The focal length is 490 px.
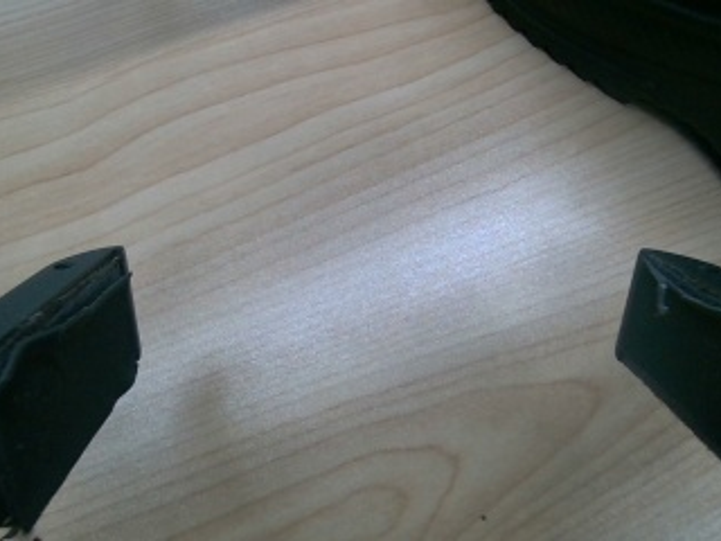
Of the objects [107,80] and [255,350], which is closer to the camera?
[255,350]

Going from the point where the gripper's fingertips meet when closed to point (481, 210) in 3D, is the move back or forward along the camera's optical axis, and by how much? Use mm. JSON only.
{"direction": "forward", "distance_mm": 22}

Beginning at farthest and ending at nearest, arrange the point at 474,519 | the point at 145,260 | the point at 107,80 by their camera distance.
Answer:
the point at 107,80 → the point at 145,260 → the point at 474,519

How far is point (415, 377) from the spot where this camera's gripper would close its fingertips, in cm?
2.4

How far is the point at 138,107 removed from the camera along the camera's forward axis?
14.6 centimetres

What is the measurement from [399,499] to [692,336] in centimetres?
6.6

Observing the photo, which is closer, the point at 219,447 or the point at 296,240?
the point at 219,447

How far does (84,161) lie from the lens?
0.454ft

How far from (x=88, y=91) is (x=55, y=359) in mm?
115

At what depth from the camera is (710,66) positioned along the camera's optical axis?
0.127 m

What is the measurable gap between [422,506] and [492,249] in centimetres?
6.5

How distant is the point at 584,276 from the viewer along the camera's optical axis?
12.7 centimetres

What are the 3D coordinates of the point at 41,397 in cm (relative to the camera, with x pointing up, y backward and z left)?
(-1.7, -6.3, 4.2)

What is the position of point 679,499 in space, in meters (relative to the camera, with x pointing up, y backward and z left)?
(-0.049, -0.106, -0.069)

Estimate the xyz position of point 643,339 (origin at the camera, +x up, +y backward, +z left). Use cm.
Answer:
(-1.1, -8.0, -4.6)

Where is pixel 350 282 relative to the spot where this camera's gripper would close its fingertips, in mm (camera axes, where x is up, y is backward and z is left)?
(-1, -13, 9)

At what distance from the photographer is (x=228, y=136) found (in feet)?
0.467

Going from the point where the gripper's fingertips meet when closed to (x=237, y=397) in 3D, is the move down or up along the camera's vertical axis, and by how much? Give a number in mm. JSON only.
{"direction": "down", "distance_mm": 28}

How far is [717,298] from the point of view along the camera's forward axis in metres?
0.069

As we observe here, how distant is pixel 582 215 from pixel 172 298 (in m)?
0.110

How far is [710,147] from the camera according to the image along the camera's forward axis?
0.470 feet

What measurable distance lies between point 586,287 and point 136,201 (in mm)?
122

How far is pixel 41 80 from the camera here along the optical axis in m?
0.150

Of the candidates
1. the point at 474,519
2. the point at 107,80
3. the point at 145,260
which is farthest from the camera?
the point at 107,80

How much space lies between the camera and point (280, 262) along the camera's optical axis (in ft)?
0.416
